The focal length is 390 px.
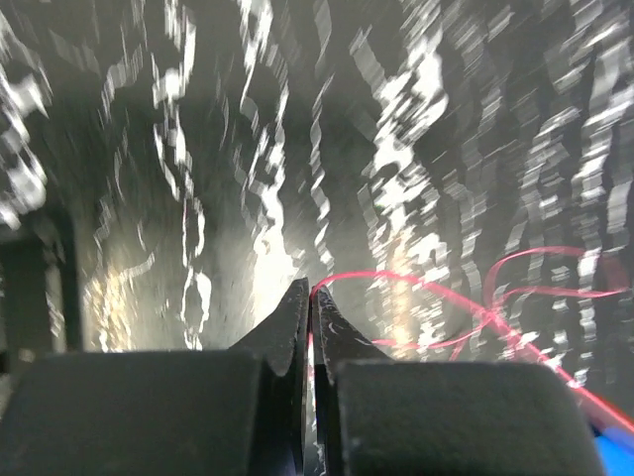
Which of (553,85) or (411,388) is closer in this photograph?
(411,388)

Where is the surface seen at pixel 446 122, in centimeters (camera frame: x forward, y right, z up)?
(31.3, 10.4, 9.7)

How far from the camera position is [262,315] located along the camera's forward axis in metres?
0.103

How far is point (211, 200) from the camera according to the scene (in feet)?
0.869

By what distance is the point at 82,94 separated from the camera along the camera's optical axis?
23.4 cm

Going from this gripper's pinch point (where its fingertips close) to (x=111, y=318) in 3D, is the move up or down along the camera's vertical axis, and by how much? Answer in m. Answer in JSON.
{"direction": "down", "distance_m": 0.032}

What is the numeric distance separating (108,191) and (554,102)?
14.70 inches

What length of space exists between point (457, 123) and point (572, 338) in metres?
0.253

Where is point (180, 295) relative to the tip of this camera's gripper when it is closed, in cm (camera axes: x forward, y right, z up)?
(11.7, -9.3, -1.8)

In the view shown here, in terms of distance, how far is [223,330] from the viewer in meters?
0.278

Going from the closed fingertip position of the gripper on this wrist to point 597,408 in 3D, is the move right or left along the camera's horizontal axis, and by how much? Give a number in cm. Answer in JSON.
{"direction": "right", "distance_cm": 2.5}

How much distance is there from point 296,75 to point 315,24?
39 millimetres

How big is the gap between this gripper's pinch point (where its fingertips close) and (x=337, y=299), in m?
0.154

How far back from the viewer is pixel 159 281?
261mm

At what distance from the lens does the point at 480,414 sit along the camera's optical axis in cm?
3.2

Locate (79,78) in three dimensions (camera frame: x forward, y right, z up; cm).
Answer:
(23.2, -14.5, 9.9)

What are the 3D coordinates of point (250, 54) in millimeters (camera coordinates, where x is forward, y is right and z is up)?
(261, -46, 127)

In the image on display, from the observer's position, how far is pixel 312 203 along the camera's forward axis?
287 mm

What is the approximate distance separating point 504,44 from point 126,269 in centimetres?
34.5

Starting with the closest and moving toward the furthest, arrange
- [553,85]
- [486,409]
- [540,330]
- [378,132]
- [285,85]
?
[486,409] → [285,85] → [378,132] → [553,85] → [540,330]

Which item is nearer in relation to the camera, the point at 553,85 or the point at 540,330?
the point at 553,85

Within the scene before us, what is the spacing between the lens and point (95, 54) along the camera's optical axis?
233 mm

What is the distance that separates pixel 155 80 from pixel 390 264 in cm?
21.4

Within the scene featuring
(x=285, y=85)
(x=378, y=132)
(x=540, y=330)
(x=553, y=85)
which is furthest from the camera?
(x=540, y=330)

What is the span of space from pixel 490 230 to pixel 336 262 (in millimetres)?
147

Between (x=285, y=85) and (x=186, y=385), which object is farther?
(x=285, y=85)

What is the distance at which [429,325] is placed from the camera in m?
0.332
